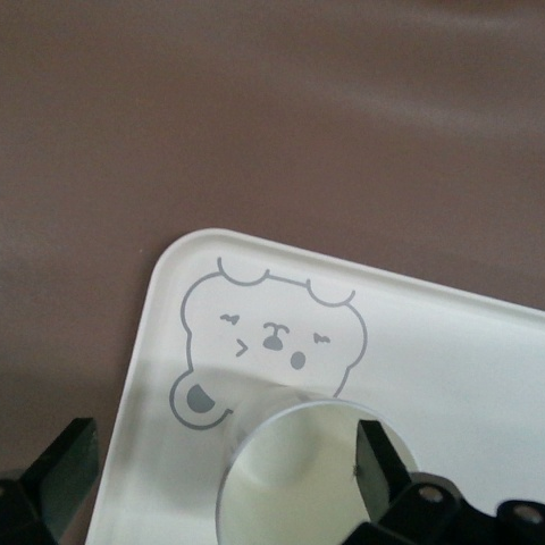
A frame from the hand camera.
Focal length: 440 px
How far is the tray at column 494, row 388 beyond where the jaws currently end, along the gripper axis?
0.090 m.
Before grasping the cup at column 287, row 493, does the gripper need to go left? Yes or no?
No.
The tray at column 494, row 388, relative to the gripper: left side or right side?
Right.
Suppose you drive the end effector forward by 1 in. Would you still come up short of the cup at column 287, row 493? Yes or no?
Yes.
